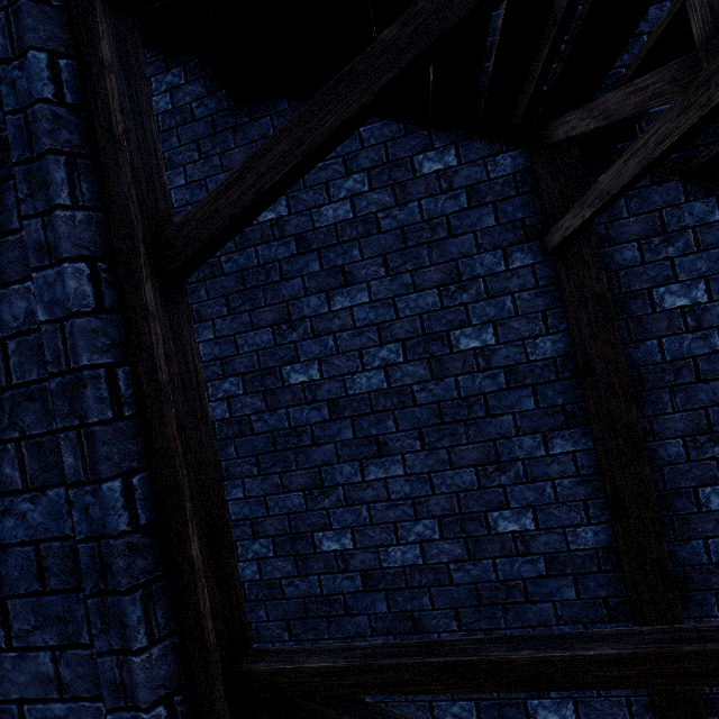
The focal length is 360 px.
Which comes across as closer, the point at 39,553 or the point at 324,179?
the point at 39,553

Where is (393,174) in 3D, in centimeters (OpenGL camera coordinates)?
(29, 157, -305)

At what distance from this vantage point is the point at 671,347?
8.75ft

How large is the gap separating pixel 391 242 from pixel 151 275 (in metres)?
2.17

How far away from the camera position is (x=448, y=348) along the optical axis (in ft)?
9.74

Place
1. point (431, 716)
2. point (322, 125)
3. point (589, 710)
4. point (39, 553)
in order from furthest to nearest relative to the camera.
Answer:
point (431, 716) > point (589, 710) > point (39, 553) > point (322, 125)

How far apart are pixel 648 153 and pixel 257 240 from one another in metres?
2.79

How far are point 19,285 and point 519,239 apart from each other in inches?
119

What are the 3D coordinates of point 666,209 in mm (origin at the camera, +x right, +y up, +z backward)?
(2284, 1115, -2672)

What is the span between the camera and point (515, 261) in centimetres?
287

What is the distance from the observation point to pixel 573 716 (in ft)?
9.19

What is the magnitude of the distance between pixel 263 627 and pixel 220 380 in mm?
2293

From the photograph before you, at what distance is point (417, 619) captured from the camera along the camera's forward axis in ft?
9.92

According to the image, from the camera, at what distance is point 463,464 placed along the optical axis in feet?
9.68

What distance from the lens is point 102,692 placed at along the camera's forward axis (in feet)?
3.90

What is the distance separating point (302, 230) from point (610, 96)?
2258 mm

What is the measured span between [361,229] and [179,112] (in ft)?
7.06

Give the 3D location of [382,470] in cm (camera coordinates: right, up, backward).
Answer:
(20, -95, -307)

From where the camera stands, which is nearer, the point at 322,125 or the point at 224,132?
the point at 322,125

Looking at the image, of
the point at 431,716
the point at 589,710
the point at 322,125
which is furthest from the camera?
the point at 431,716

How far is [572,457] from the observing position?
2.80m

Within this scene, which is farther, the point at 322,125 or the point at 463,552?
the point at 463,552

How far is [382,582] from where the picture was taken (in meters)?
3.08
